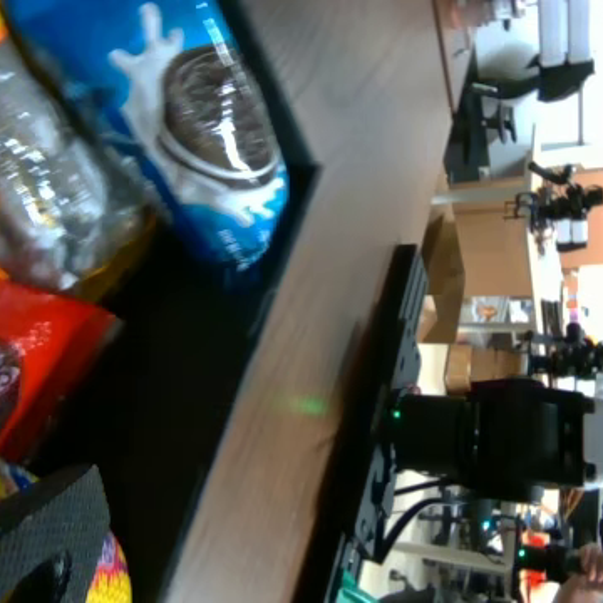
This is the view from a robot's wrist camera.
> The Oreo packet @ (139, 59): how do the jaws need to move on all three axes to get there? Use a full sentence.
The end effector reaches the Oreo packet @ (139, 59) with its fingertips after moving 47 mm left, 67 mm up and 66 mm forward.
